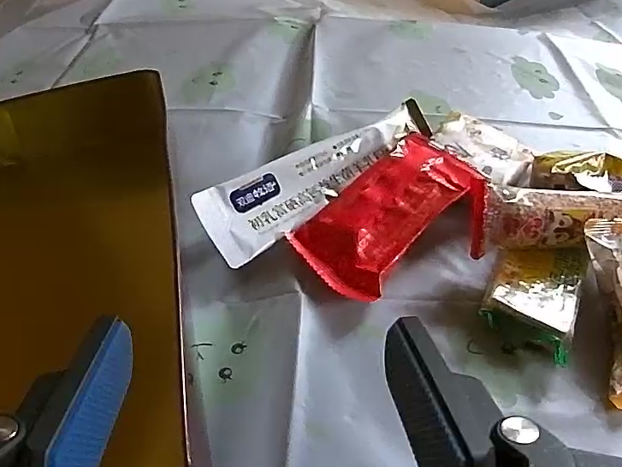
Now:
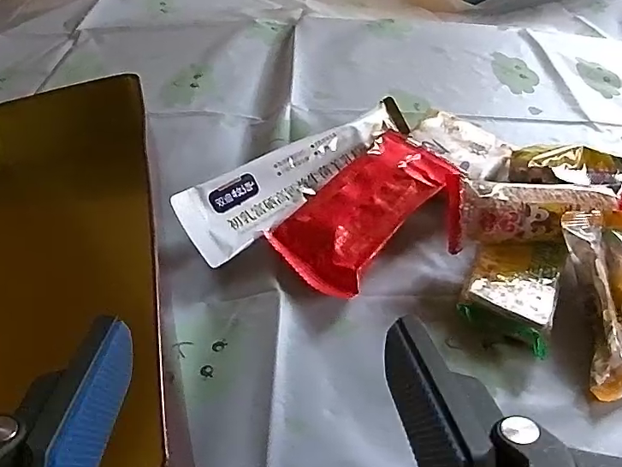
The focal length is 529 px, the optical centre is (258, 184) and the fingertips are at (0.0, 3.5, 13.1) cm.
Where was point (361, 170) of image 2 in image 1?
[384, 172]
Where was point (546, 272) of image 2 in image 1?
[567, 279]
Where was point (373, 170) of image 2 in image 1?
[396, 173]
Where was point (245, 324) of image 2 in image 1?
[265, 326]
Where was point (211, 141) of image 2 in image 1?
[232, 139]
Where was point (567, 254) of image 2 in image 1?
[589, 262]
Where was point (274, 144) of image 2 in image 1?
[295, 144]
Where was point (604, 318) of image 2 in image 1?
out of view
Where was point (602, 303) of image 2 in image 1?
out of view
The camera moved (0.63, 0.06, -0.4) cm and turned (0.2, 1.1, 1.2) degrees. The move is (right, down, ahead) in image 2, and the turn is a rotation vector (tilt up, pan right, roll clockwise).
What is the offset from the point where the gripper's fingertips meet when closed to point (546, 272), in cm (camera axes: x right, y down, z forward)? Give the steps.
In image 1: (567, 279)
Lens distortion: too large to triangulate
Estimated depth ≈ 24.0 cm
Right of the camera ≈ 14.8 cm
Down from the camera ≈ 4.5 cm
Offset = (right, down, depth) - fingertips = (14.8, 4.5, 24.0) - (0.0, 3.5, 13.1) = (14.8, 1.0, 10.9) cm
Would closing now pinch that exact spot? no
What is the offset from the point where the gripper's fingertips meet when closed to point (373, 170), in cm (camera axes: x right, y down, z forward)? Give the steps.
In image 1: (396, 173)
Lens distortion: too large to triangulate
Estimated depth ≈ 29.4 cm
Right of the camera = (x - centre x) * depth / focal length = (373 - 258) * 29.4 / 529 = 6.4 cm
Down from the camera = (y - centre y) * depth / focal length = (170 - 184) * 29.4 / 529 = -0.8 cm
Offset = (right, down, depth) - fingertips = (6.4, -0.8, 29.4) - (0.0, 3.5, 13.1) = (6.4, -4.3, 16.3) cm
Would closing now pinch that exact spot? no
